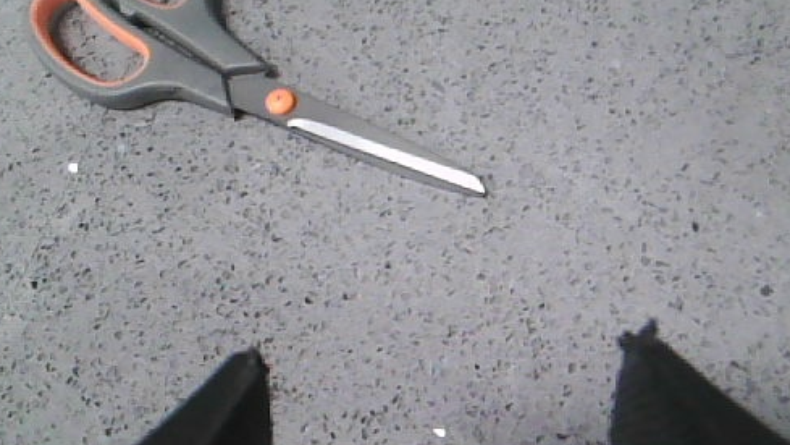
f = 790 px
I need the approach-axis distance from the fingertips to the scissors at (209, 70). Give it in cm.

18.9 centimetres

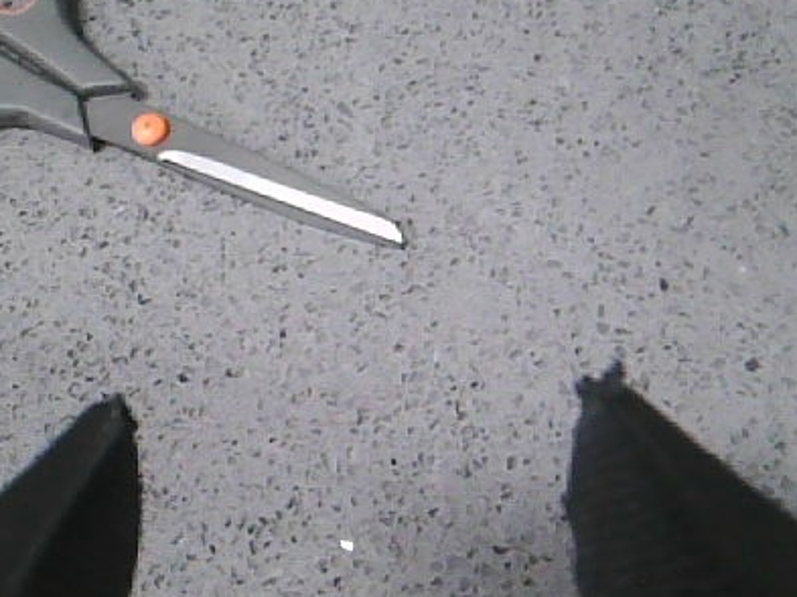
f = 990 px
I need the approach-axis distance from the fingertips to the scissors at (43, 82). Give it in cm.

19.2 centimetres

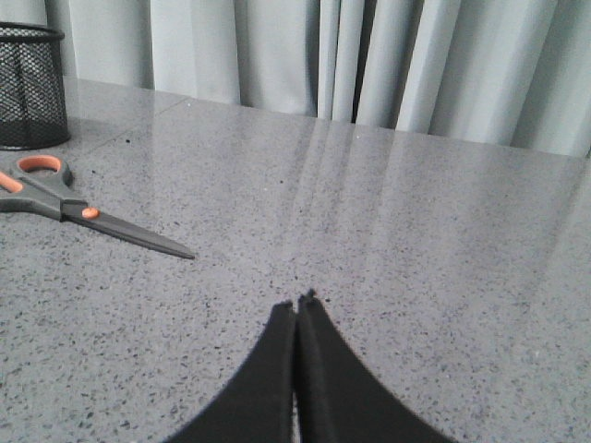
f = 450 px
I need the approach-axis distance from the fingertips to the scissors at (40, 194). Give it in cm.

20.3 centimetres

